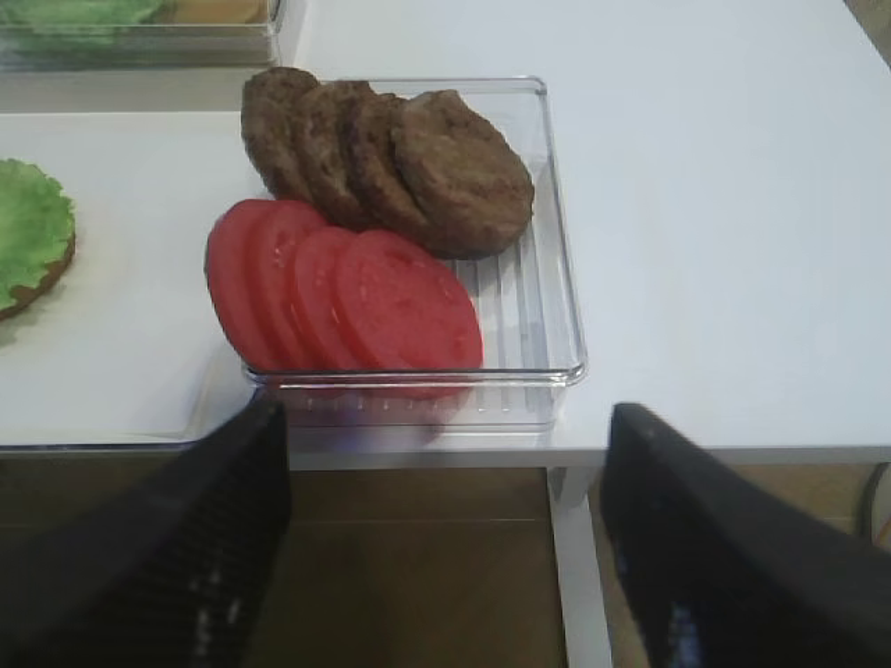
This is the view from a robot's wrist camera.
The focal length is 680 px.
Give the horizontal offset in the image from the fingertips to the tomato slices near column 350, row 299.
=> 3.9cm left, more or less.
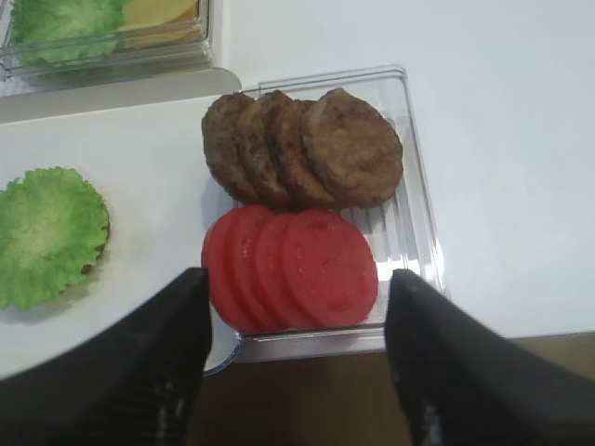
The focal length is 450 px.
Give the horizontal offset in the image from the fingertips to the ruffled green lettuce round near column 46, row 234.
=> 19.4cm left, more or less.
